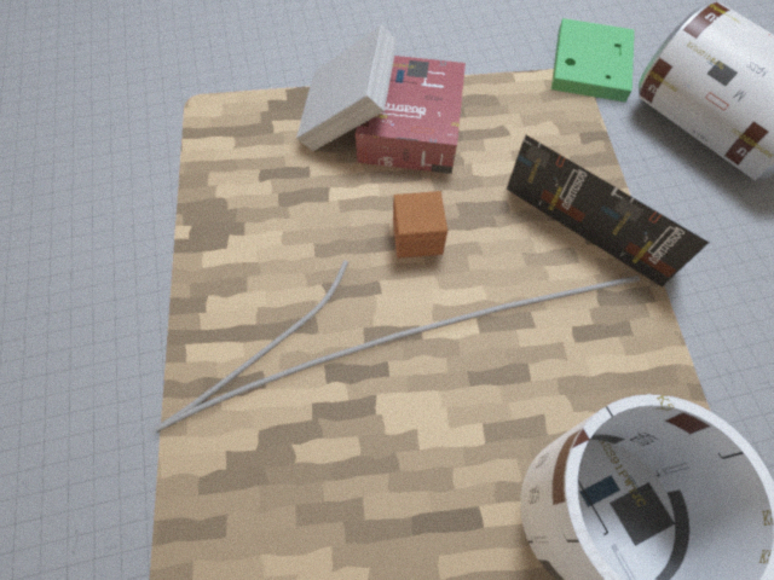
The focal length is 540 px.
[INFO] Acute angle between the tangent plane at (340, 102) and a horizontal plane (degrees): 42
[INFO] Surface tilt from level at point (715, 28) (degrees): 16
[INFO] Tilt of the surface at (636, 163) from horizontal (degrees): 0
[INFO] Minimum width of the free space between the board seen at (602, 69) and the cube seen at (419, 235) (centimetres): 15.2
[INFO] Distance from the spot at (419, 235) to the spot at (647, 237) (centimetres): 13.8
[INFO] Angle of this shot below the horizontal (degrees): 64
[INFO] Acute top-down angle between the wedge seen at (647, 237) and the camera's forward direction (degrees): 52
